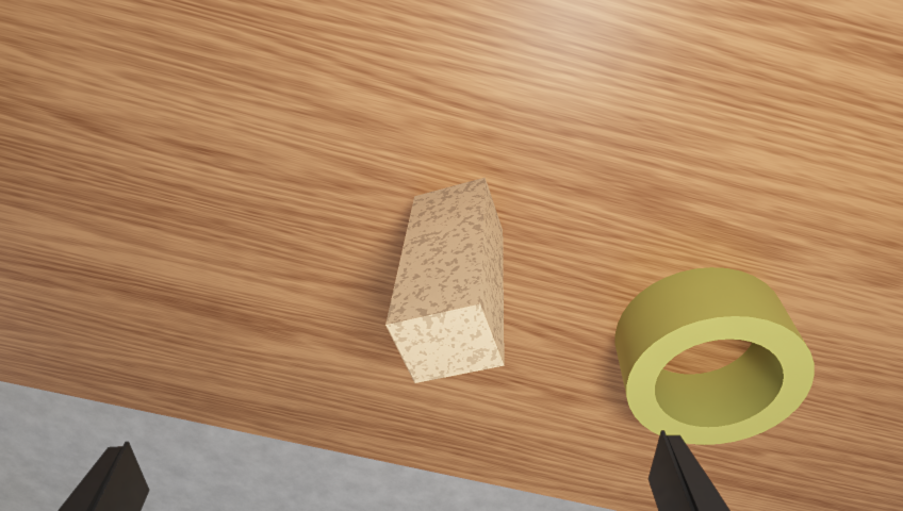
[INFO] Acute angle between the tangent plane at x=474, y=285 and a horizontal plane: 90°
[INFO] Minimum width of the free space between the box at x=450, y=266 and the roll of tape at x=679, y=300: 10.1 cm
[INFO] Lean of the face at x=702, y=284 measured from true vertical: 0°
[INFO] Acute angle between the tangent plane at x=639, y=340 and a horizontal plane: 90°
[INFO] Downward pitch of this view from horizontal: 56°
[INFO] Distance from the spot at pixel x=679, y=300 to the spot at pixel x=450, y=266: 16.0 cm
